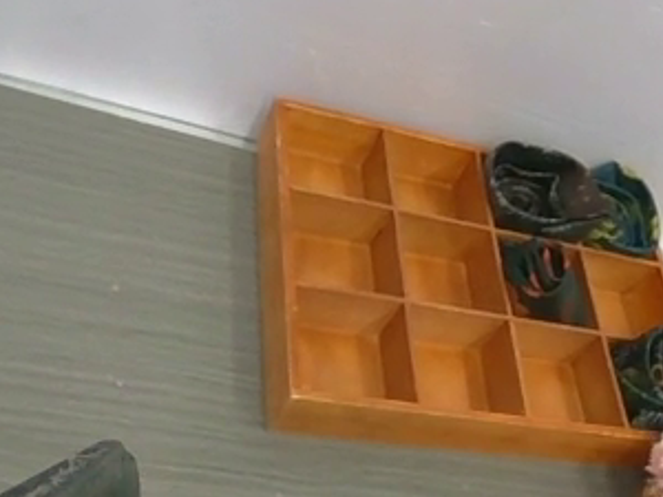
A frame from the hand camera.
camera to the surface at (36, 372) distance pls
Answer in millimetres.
584 millimetres
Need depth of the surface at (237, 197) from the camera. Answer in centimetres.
72.9 centimetres
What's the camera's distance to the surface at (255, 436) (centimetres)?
61.0 centimetres
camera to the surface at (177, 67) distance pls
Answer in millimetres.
731 millimetres
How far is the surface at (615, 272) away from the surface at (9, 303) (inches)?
18.4 inches
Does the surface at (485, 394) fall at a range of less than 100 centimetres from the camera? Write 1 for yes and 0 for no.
1
